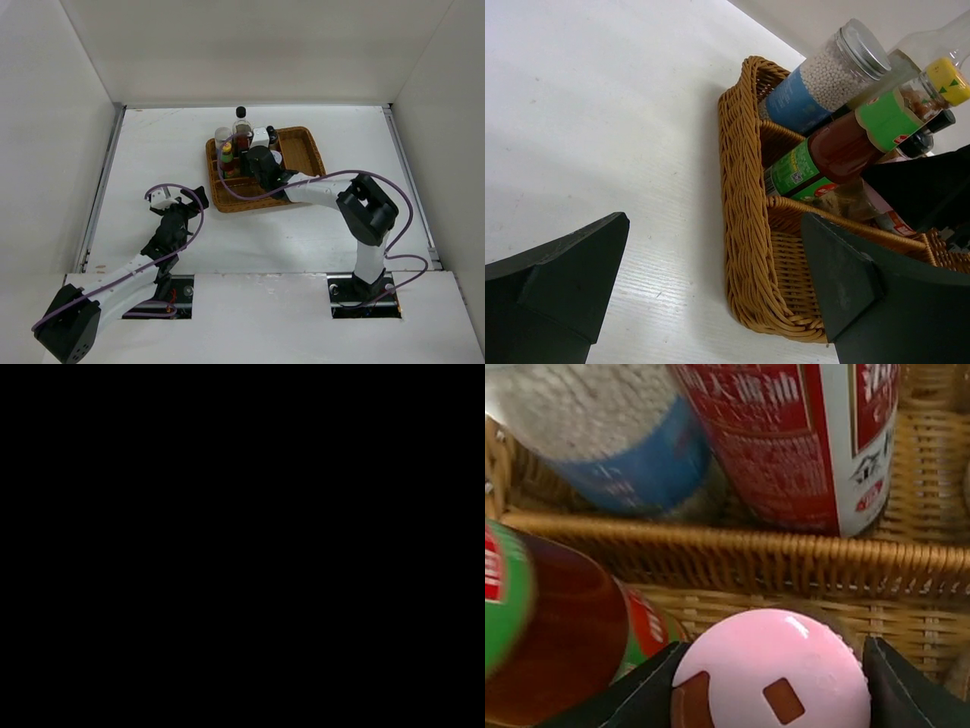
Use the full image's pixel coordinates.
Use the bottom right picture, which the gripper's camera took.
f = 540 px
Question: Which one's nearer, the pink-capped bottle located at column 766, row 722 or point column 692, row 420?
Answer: pink-capped bottle located at column 766, row 722

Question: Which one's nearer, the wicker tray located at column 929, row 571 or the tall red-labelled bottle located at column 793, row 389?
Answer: tall red-labelled bottle

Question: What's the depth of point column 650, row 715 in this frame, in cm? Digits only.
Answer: 10.7

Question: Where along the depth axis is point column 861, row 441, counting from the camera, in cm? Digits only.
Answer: 14.8

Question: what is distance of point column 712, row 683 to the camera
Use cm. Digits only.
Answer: 11.7

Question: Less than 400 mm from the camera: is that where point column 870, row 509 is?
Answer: Yes.

